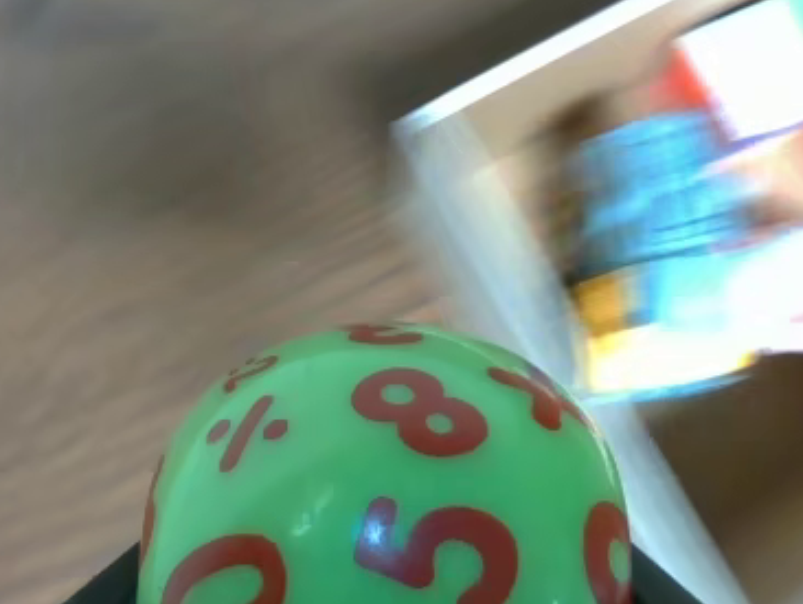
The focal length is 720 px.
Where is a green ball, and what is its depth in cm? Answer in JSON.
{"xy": [385, 521], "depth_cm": 6.4}
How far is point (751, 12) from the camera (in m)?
0.28
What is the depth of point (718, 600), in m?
0.23
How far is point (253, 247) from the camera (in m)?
0.31
